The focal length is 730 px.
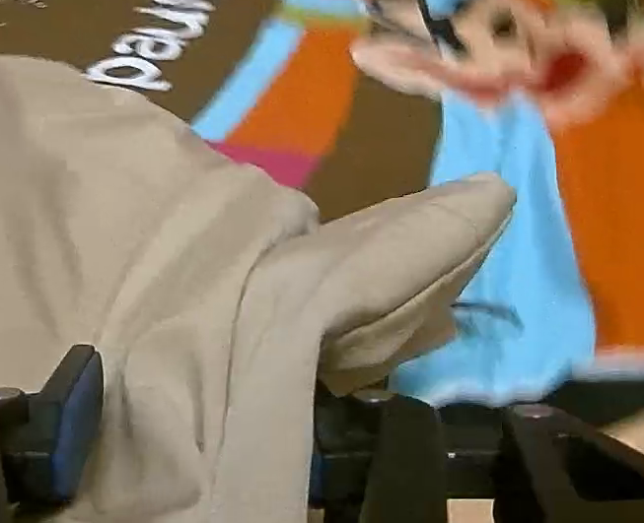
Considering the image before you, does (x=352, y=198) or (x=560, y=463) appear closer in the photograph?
(x=560, y=463)

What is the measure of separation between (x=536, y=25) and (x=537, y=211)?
1.070 ft

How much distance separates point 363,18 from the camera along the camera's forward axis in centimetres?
67.5

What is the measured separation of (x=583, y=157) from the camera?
409mm

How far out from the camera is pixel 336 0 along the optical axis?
0.718 m

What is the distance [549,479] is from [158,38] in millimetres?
555

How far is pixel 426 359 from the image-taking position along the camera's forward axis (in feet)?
0.890

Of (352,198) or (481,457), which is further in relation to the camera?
(352,198)

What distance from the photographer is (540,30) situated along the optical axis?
1.998 feet

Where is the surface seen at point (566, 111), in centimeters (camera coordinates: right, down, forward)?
(17.3, -9.9, 48.8)

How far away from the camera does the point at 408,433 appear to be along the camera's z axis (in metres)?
0.091

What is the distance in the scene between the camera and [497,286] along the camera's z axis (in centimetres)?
31.5

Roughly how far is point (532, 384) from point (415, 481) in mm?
199

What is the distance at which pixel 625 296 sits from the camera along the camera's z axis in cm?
29.2

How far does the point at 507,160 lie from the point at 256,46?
0.819ft

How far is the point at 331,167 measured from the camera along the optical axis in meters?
0.415

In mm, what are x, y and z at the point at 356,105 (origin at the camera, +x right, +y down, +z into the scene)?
(25, -106, 500)

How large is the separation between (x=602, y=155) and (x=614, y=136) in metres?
0.027

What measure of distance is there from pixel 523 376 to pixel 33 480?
8.40 inches

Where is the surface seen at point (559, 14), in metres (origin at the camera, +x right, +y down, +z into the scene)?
(0.236, -0.228, 0.655)
